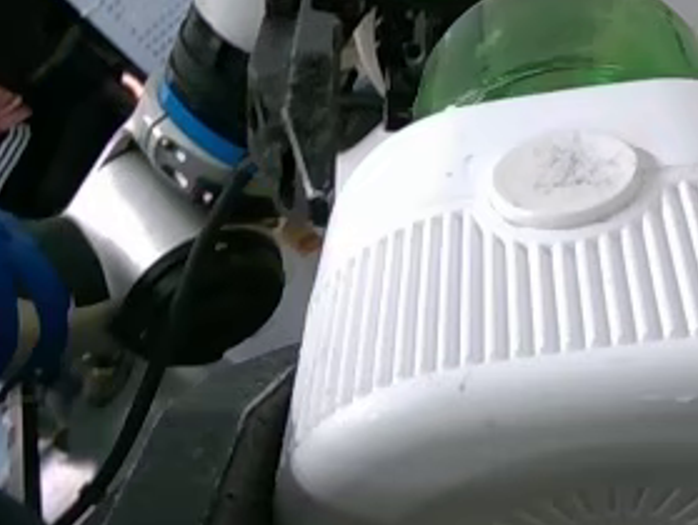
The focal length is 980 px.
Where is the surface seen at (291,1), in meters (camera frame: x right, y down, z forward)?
(-0.011, -0.055, 0.211)

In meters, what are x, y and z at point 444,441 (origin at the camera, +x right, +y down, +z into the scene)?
(0.007, 0.013, 0.068)

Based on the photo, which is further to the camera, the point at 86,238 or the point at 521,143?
the point at 86,238

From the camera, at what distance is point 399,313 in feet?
0.25

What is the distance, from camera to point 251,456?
0.257 ft

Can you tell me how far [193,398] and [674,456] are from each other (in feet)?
0.13

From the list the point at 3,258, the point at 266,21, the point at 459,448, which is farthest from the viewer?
the point at 3,258

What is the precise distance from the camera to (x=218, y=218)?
1.087ft

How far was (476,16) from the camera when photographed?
0.444 ft

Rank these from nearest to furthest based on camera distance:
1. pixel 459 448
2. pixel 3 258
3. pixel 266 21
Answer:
pixel 459 448, pixel 266 21, pixel 3 258

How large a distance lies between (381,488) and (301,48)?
140mm

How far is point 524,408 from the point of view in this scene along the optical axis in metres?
0.07

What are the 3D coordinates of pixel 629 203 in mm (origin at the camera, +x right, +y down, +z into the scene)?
(22, -5, 76)

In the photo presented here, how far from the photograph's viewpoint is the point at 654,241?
0.07 m

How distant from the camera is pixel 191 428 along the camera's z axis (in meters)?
0.08

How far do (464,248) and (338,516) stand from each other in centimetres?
2.2

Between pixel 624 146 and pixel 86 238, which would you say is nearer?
pixel 624 146

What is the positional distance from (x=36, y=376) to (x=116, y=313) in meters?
0.03

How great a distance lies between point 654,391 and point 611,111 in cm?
3.2

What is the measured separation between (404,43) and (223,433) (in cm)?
14.3

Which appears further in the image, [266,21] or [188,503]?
[266,21]

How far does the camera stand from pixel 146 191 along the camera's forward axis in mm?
367

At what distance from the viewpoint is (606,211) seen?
0.245 ft
